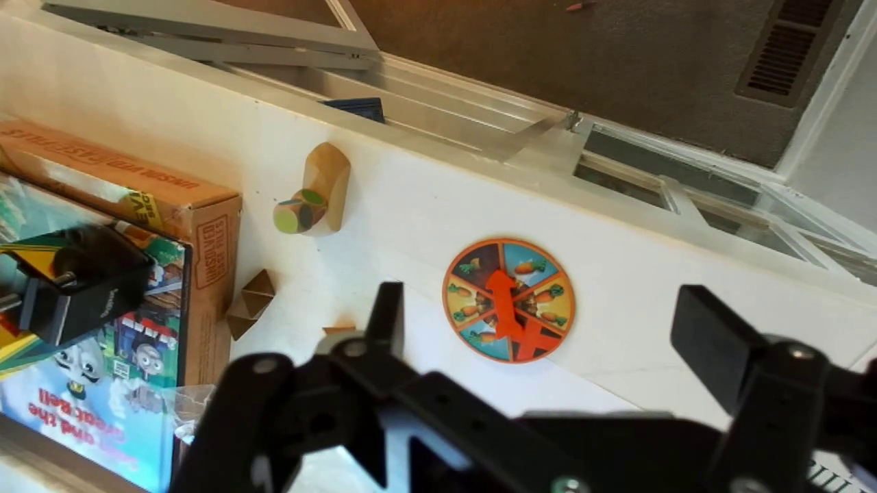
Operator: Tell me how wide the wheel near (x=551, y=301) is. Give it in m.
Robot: 0.10
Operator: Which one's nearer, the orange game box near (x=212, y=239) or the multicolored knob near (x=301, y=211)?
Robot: multicolored knob
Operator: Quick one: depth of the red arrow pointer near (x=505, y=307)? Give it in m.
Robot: 0.36
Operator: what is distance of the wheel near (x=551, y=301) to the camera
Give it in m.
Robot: 0.35
